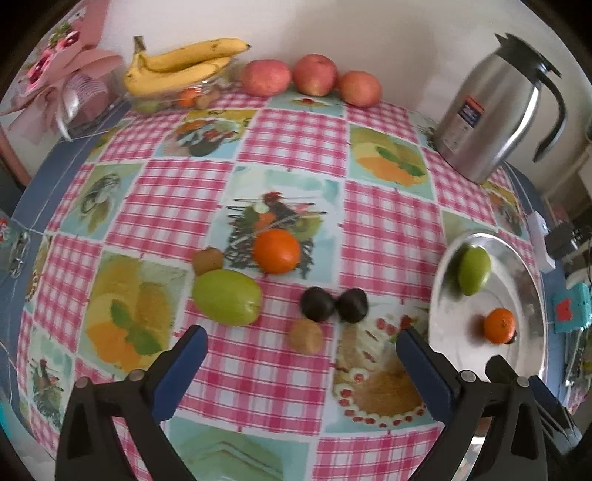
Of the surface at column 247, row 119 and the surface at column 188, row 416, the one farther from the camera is the surface at column 247, row 119.
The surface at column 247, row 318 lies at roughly 0.147 m from the camera.
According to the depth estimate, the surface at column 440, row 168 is 0.268 m from the camera.
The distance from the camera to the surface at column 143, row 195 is 0.205 m.
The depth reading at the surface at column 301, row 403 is 0.149 m.
